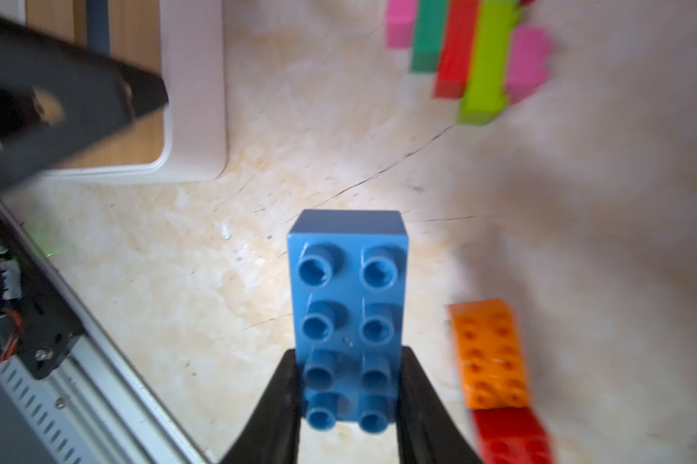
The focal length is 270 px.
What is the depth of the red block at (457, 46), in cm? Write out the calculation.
Actual size ~ 1.8 cm
Edge pixels: (443, 44), (472, 50)
Apparent size = sqrt((472 - 443)**2 + (50 - 44)**2) = 30 px
Depth = focal length * actual size / apparent size = 270 * 1.8 / 30 = 16.2 cm
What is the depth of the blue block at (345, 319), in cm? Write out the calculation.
Actual size ~ 6.1 cm
Edge pixels: (344, 420), (348, 210)
Apparent size = sqrt((348 - 344)**2 + (420 - 210)**2) = 210 px
Depth = focal length * actual size / apparent size = 270 * 6.1 / 210 = 7.8 cm
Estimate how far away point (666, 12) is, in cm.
17.2
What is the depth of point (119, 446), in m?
0.26
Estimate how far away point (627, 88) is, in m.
0.18
